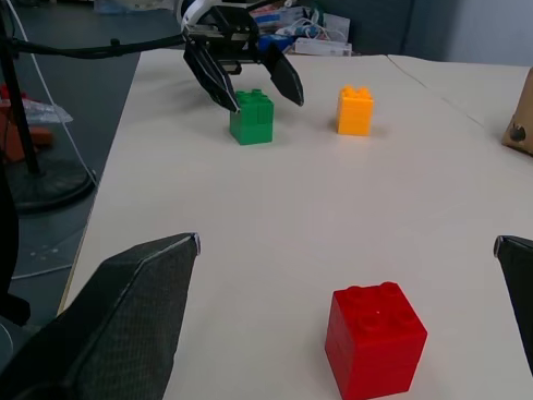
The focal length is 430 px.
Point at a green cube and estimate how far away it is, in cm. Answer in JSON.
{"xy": [251, 117], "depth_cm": 36.2}
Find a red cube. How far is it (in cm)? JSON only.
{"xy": [376, 342], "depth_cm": 15.8}
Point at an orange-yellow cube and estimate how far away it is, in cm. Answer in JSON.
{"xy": [353, 109], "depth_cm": 40.4}
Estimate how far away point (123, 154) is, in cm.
34.3
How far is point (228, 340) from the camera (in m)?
0.20
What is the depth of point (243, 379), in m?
0.18
